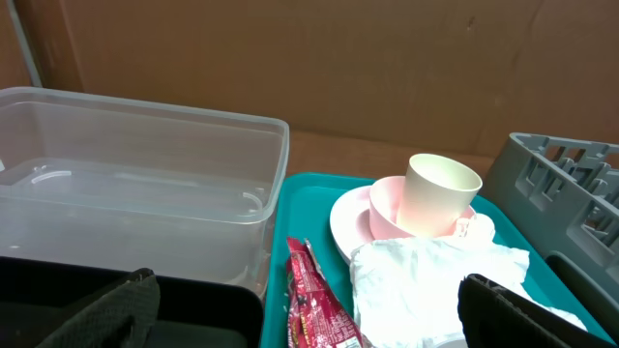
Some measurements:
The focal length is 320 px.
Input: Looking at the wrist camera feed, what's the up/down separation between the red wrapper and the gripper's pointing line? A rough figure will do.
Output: 6 inches down
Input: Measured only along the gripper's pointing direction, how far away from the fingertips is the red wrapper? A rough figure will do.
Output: 4 inches
